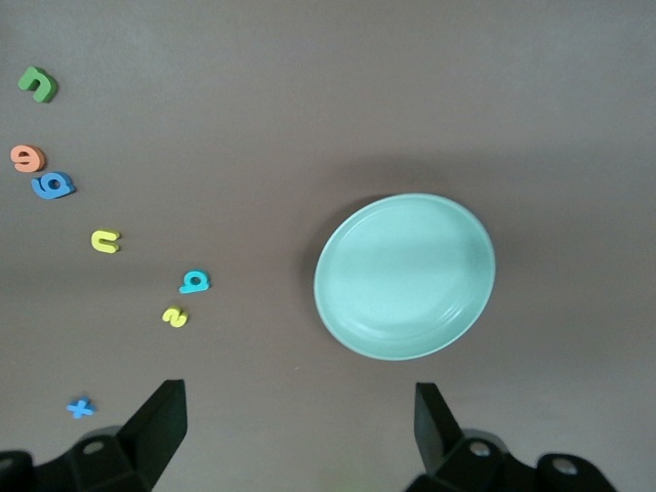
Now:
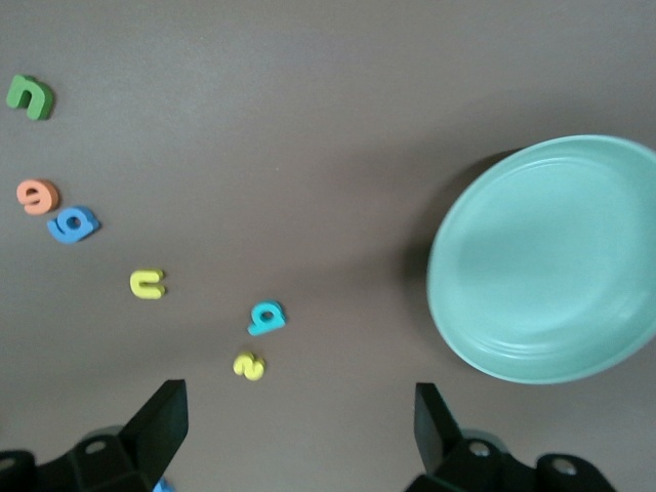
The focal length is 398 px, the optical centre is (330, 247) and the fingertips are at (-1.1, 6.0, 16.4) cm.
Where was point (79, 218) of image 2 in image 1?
[59, 181]
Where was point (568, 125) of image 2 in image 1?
[423, 183]
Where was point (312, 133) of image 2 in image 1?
[250, 154]
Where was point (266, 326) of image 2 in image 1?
[193, 288]
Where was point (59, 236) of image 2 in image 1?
[40, 192]
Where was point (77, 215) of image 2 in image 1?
[58, 179]
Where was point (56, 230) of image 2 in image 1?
[38, 187]
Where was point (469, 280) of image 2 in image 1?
[347, 280]
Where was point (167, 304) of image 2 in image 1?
[118, 259]
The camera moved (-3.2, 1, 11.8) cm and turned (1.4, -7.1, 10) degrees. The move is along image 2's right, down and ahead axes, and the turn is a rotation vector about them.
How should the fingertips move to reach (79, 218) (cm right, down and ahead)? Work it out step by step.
In image 1: (59, 181)
Lens distortion: small
Corrected for the turn = (59, 181) rotated by (-1.4, 7.1, -10) degrees = (120, 236)
Parallax in x = 120 - 79 = 41 px
Pixels from centre = 120 - 330 = -210 px
Depth = (focal length * move right - pixels from centre * move ahead) / parallax = (398 * (-3.2) - (-210) * 11.8) / 41 = (-1273.6 - (-2478)) / 41 = 1204.4 / 41 = 29.4 cm
Right of the camera ~ -18.7 cm
Down from the camera ~ -2.2 cm
From the fingertips = (right, down, depth) - fingertips = (-18.7, -2.2, 29.4) - (-1.1, 6.0, 16.4) = (-17.6, -8.2, 13.0) cm
Between the fingers? no
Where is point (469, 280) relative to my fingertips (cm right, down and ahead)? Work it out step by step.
In image 1: (347, 280)
Lens distortion: small
Corrected for the turn = (347, 280) rotated by (-1.4, 7.1, -10) degrees = (403, 282)
Parallax in x = 403 - 469 = -66 px
Pixels from centre = 403 - 330 = 73 px
Depth = (focal length * move right - pixels from centre * move ahead) / parallax = (398 * (-3.2) - 73 * 11.8) / (-66) = (-1273.6 - 861.4) / (-66) = -2135 / (-66) = 32.3 cm
Right of the camera = (x - centre x) * depth / focal length = (469 - 330) * 32.3 / 398 = 11.3 cm
Down from the camera = (y - centre y) * depth / focal length = (280 - 247) * 32.3 / 398 = 2.7 cm
From the fingertips = (right, down, depth) - fingertips = (11.3, 2.7, 32.3) - (-1.1, 6.0, 16.4) = (12.4, -3.3, 15.9) cm
Between the fingers? no
